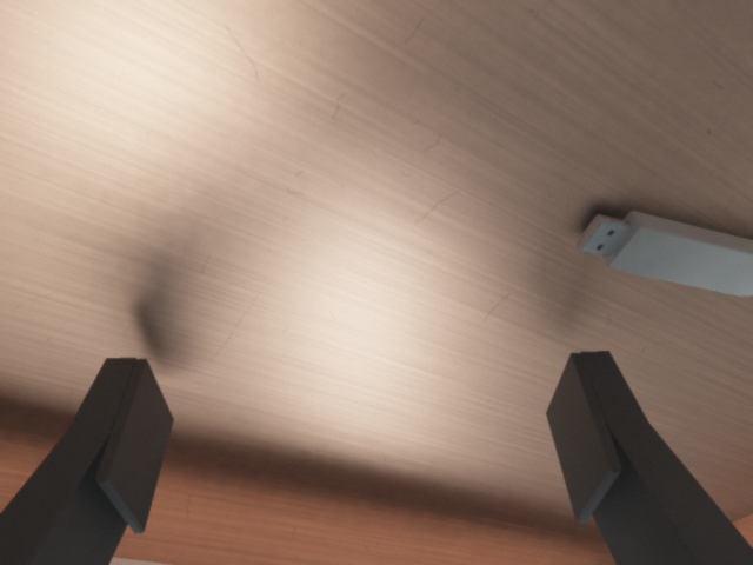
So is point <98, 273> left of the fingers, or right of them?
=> Left
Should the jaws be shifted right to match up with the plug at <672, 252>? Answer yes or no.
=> Yes
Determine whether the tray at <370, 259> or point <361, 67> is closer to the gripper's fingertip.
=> The tray at <370, 259>
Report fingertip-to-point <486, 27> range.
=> Roughly 75 mm
